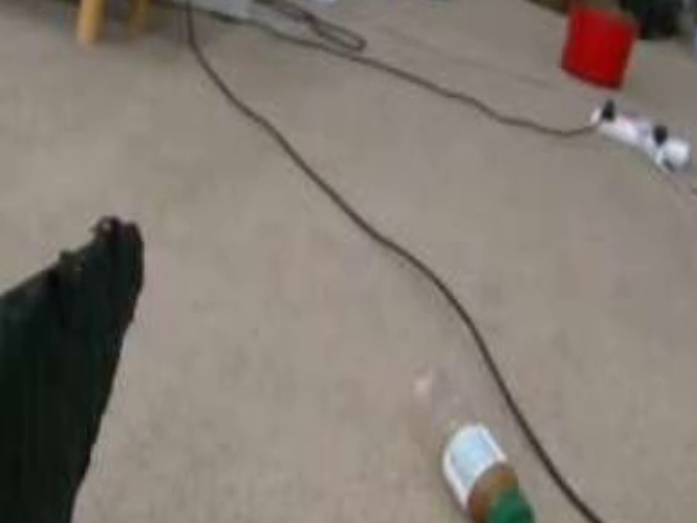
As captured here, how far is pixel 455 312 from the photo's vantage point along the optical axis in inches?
40.55

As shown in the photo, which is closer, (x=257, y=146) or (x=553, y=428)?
(x=553, y=428)

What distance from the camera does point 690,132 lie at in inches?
83.29

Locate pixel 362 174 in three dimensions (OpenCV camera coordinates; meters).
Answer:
(0.024, -0.100, 1.318)

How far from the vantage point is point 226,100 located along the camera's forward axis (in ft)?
4.731

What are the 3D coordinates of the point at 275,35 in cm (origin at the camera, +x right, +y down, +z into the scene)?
(-14.7, -35.6, 184.6)

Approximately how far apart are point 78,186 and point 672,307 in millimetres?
792

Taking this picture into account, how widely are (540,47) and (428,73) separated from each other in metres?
0.668

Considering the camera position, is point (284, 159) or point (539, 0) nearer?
point (284, 159)

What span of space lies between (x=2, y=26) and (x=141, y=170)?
19.46 inches

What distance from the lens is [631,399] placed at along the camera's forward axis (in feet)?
3.153

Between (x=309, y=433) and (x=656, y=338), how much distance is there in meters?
0.548

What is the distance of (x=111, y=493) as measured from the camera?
667 mm

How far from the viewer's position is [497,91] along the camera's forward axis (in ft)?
6.392

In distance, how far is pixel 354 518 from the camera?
69.9cm

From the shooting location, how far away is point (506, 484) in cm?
68.9

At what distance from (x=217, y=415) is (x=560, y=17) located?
2.531 m

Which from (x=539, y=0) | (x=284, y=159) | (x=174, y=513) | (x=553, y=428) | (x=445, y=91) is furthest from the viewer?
(x=539, y=0)

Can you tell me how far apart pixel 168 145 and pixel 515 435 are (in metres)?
0.625

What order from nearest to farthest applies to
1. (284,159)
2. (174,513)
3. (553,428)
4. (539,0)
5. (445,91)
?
(174,513) < (553,428) < (284,159) < (445,91) < (539,0)

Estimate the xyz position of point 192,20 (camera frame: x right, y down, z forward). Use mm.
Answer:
(-307, -364, 1792)

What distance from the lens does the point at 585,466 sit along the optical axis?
32.69 inches
